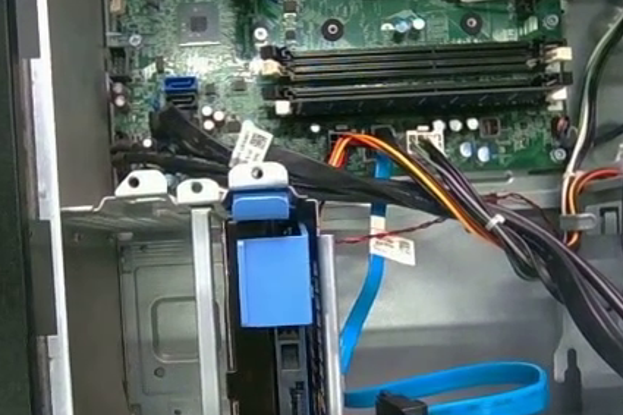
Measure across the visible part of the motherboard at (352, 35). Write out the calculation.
Real size ~ 24.3 cm
Edge pixels: (109, 35), (560, 35)
Size in the image = 560 - 109 = 451 px
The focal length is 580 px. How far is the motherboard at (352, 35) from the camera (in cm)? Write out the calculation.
Depth = focal length * real size / size in the image = 580 * 24.3 / 451 = 31.3 cm
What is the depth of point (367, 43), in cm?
31.2
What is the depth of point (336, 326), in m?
0.18
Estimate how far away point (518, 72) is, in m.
0.30
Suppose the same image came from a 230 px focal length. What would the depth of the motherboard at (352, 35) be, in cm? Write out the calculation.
Depth = focal length * real size / size in the image = 230 * 24.3 / 451 = 12.4 cm
